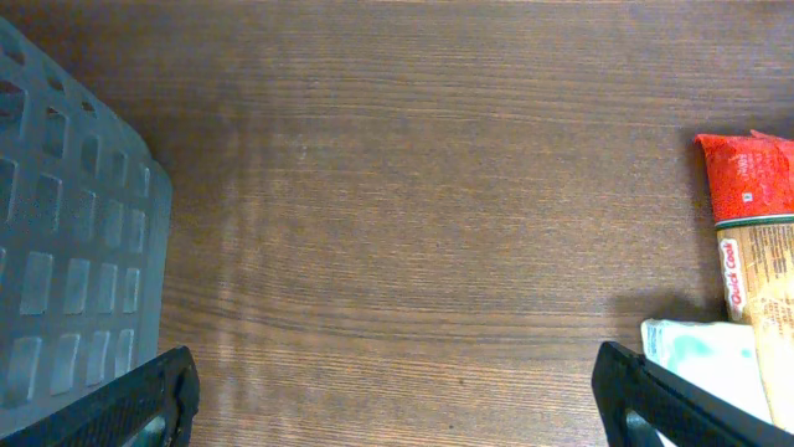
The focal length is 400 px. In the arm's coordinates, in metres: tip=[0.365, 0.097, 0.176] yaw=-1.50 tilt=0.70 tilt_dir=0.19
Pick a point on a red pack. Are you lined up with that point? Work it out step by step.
Red pack: pixel (748, 160)
Where the gripper would land if lowered straight down: (423, 337)
Error right in the image ≈ 0.213 m
Error up in the image ≈ 0.113 m
Image right, in the arm's axes = (cos(yaw), sin(yaw)) = (cos(-1.50), sin(-1.50)) = (0.071, -0.997)
Image up, in the arm's axes = (-sin(yaw), cos(yaw)) = (0.997, 0.071)
Move = error right × image right + error up × image up = 0.213 × (0.071, -0.997) + 0.113 × (0.997, 0.071) = (0.128, -0.204) m
Target = tip + move = (0.365, 0.097) + (0.128, -0.204) = (0.493, -0.107) m
Length of the move = √(0.128² + (-0.204)²) = 0.241 m
Lined up (within 0.02 m)? 0.241 ≥ 0.02, so no
